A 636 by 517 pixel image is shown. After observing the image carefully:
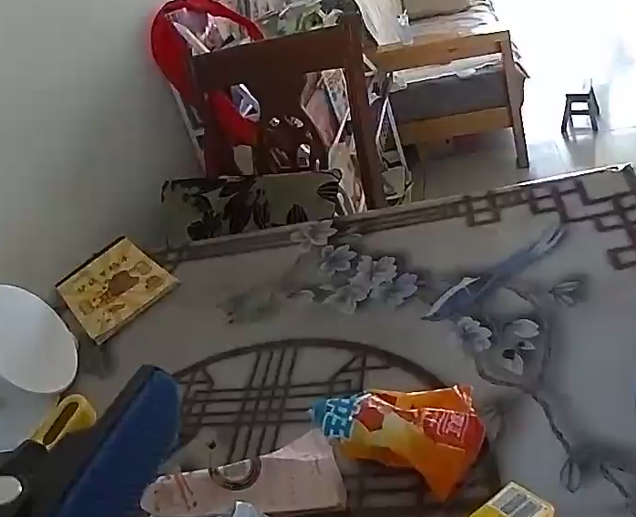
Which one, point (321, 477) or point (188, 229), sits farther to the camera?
point (188, 229)

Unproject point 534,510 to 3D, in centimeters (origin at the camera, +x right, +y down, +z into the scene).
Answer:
(13.0, 16.3, 31.1)

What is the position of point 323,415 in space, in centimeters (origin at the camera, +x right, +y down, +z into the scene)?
(0.2, 12.2, 42.5)

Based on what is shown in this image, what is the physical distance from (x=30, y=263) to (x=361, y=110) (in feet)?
2.175

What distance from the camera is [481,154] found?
7.741 ft

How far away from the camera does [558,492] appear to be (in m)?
0.368

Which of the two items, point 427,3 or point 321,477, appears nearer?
point 321,477

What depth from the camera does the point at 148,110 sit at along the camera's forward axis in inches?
46.66

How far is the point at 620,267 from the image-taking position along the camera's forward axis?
1.740 ft

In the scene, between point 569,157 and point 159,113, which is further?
point 569,157

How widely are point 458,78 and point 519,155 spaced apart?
409 millimetres

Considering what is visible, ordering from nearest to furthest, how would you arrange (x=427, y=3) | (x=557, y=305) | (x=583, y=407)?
(x=583, y=407) < (x=557, y=305) < (x=427, y=3)

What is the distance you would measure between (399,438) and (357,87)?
0.773 m

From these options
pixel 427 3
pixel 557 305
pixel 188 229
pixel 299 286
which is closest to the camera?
pixel 557 305

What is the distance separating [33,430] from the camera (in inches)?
23.43

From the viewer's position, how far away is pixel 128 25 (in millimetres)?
1132

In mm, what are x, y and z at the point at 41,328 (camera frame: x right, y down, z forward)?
(-362, 96, 664)

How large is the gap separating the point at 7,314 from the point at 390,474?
498 mm

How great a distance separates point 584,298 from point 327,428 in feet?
0.951

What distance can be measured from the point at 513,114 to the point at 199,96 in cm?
137.7

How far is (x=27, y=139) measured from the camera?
0.838 metres

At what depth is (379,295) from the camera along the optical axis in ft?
2.061

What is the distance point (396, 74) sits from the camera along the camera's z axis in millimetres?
2305
